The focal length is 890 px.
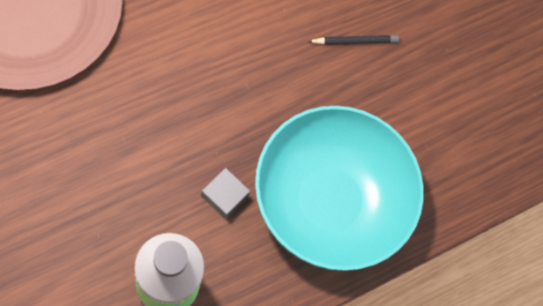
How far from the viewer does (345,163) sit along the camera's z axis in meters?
0.969

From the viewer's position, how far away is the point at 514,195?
0.989 metres

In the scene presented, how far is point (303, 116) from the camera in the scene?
36.60 inches

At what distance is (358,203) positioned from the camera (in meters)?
0.958

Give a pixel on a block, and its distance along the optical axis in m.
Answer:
(225, 193), 0.924 m

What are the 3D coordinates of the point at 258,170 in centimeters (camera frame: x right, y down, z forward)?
(-1.3, 1.8, 90.0)

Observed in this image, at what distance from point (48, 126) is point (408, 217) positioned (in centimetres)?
39.3

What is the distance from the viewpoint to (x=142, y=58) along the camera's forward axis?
3.226 ft

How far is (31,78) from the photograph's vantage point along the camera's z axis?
37.10 inches

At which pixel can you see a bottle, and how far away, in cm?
(168,273), 77.2 cm

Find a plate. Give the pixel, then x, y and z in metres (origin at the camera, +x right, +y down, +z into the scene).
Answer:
(21, 3), at (-0.279, -0.166, 0.981)

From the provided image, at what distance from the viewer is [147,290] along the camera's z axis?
804 millimetres

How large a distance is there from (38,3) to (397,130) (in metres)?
0.427

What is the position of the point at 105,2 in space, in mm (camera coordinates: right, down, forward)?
(-185, -168, 984)

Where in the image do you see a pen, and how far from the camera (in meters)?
[357, 40], 1.016 meters

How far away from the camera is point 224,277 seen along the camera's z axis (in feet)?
3.011
